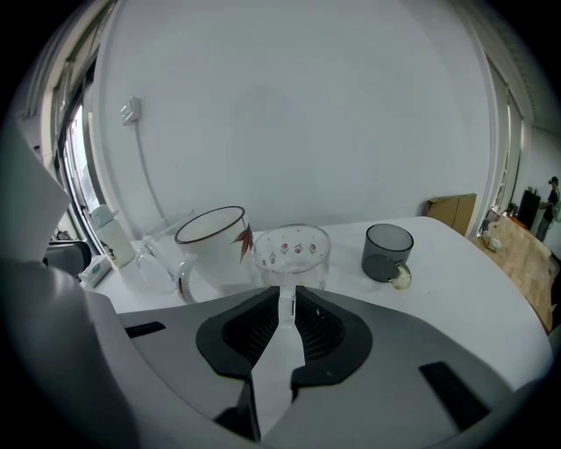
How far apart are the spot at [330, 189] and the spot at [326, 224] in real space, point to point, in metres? 0.113m
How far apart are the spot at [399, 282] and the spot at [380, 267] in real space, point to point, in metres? 0.033m
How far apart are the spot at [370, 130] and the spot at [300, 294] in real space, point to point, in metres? 0.441m
